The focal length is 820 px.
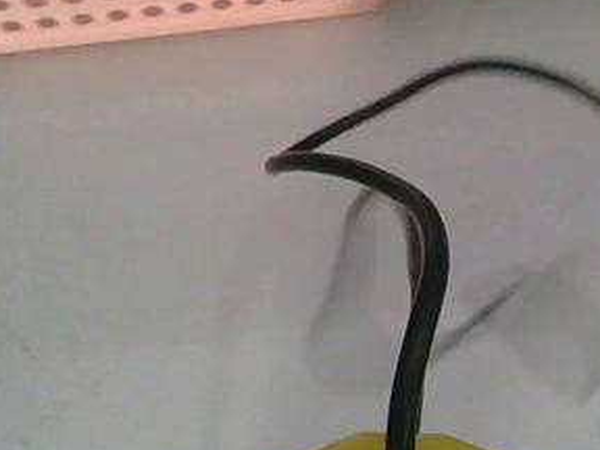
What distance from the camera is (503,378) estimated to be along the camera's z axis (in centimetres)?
31.2

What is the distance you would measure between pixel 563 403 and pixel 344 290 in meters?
0.095

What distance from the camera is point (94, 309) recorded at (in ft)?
1.084

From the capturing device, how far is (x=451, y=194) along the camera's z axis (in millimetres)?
341

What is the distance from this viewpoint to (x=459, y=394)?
31.0 cm

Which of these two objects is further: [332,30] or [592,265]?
[332,30]

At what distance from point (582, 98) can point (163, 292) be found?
19.9 centimetres

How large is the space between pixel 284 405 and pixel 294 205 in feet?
0.266

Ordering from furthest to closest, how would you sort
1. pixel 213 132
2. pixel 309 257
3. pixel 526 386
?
1. pixel 213 132
2. pixel 309 257
3. pixel 526 386

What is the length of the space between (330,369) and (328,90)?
0.123m

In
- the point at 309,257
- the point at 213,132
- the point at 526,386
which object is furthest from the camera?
the point at 213,132

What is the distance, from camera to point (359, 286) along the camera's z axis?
1.078 ft

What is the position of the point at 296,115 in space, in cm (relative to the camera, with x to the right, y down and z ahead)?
(-0.1, -4.8, 35.9)

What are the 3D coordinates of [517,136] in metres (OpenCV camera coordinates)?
(0.095, -0.039, 0.350)

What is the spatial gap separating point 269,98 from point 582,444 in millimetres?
192

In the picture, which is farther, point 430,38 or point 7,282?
point 430,38

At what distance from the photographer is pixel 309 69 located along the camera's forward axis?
367mm

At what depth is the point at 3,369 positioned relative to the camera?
1.062ft

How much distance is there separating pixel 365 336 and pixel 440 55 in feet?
0.442

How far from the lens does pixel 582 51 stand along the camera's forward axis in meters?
0.364

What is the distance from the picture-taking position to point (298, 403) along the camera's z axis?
0.313 metres

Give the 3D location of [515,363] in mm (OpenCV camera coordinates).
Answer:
(84, 54, 314)

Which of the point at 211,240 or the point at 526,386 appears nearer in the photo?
the point at 526,386
